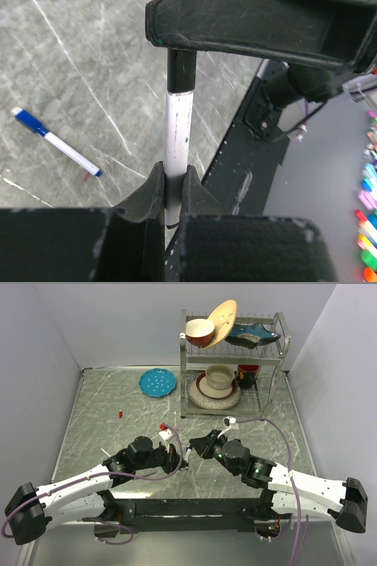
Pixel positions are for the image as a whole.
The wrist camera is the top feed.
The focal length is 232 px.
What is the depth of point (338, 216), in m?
0.46
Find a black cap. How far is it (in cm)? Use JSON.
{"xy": [181, 70], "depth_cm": 9.4}
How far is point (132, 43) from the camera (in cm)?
33.6
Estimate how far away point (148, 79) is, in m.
0.33
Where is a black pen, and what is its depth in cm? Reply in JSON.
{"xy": [177, 129], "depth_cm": 11.4}
